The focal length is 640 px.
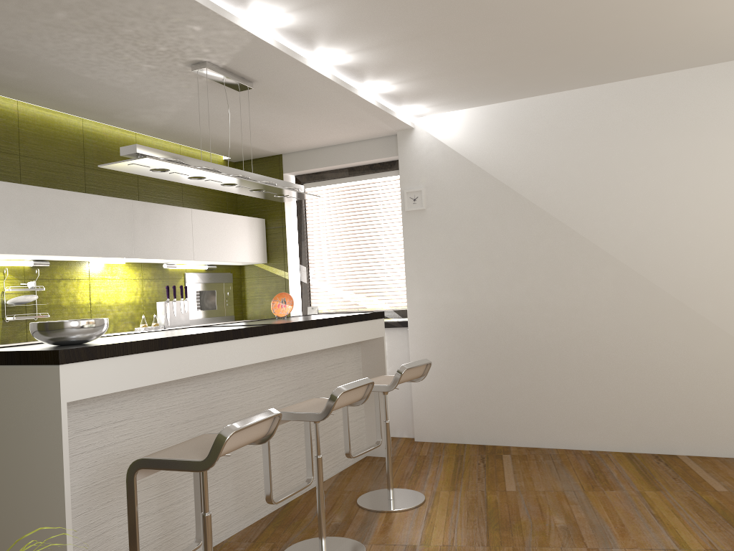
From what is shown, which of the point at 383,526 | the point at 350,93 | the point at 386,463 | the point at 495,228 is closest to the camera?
the point at 383,526

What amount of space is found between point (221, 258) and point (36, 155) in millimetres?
1701

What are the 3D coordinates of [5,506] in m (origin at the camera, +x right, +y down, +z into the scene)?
(-1.40, 0.89, 2.46)

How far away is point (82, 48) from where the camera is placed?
133 inches

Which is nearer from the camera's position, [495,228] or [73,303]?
[73,303]

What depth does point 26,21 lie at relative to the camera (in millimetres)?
3034

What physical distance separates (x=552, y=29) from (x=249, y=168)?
3.46 metres

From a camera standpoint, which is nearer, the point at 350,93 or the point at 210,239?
the point at 350,93

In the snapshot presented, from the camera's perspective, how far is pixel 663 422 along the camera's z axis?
4.60m

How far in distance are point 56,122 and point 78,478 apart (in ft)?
9.49

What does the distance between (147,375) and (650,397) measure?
3.60 meters

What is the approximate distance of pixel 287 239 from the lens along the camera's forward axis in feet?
20.1

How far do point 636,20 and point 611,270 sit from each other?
72.1 inches

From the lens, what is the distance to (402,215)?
5.48 meters

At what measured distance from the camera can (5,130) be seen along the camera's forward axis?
13.6ft

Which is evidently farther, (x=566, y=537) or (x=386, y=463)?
(x=386, y=463)

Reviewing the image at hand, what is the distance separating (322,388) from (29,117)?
8.94 ft

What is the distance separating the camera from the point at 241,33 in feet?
10.9

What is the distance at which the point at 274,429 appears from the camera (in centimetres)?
250

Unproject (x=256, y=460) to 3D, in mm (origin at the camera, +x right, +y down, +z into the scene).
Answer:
(-644, 1084, 3720)

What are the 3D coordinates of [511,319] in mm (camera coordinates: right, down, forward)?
(1153, 352, 5074)

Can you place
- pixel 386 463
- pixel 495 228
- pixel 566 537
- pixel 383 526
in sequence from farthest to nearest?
pixel 495 228, pixel 386 463, pixel 383 526, pixel 566 537

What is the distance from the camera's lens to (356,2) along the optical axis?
10.6 feet
